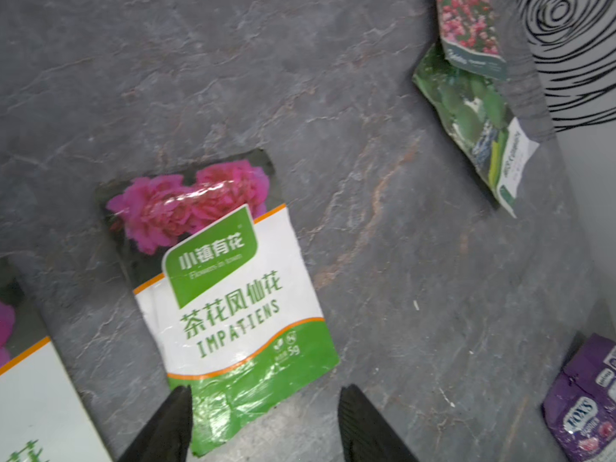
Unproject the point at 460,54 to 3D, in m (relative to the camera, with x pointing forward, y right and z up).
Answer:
(0.318, 0.149, 0.166)

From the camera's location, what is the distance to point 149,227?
145 millimetres

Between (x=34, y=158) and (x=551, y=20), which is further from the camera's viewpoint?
(x=551, y=20)

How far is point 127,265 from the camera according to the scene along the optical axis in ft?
0.445

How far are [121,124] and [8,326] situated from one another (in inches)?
4.22

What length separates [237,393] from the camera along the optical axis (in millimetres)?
164

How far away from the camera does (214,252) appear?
165mm

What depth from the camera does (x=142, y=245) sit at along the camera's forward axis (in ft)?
0.464

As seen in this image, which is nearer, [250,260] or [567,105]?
[250,260]

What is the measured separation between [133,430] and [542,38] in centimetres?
62.7

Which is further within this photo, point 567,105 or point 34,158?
point 567,105

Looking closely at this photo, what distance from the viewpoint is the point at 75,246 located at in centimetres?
12.9

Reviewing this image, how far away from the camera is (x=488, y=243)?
1.074 feet

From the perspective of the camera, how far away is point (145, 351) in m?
0.142

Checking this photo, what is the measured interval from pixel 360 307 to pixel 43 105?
22.8 cm

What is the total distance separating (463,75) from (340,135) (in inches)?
7.19

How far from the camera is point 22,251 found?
11.7cm

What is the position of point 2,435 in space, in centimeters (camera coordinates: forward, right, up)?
(10.5, -13.2, -8.4)

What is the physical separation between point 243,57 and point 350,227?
13.7 cm

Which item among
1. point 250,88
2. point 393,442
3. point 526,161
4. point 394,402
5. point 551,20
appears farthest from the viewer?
point 551,20

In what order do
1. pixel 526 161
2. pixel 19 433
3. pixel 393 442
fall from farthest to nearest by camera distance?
pixel 526 161
pixel 19 433
pixel 393 442

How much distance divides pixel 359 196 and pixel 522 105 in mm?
293

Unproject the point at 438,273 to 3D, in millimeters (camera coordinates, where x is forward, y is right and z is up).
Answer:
(279, 114, -36)
